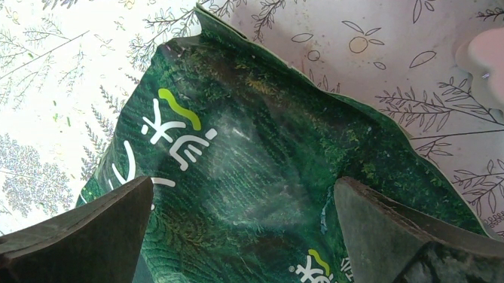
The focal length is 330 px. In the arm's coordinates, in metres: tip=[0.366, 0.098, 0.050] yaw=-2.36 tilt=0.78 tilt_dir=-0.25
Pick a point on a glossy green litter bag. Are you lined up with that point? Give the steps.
Glossy green litter bag: pixel (245, 141)
Going straight down, the gripper lands at: (243, 183)
Error right in the picture ≈ 0.002 m
Error up in the picture ≈ 0.021 m
Picture right, in the arm's axes = (cos(yaw), sin(yaw)) = (cos(-2.36), sin(-2.36)) = (-0.710, -0.704)
Picture up, in the arm's axes = (-sin(yaw), cos(yaw)) = (0.704, -0.710)
Move = error right × picture right + error up × picture up = 0.002 × (-0.710, -0.704) + 0.021 × (0.704, -0.710) = (0.013, -0.016) m
New position = tip + move = (0.366, 0.098) + (0.013, -0.016) = (0.379, 0.082) m
Distance to move = √(0.013² + (-0.016)²) = 0.021 m
Lined up (within 0.02 m)? 0.021 ≥ 0.02, so no
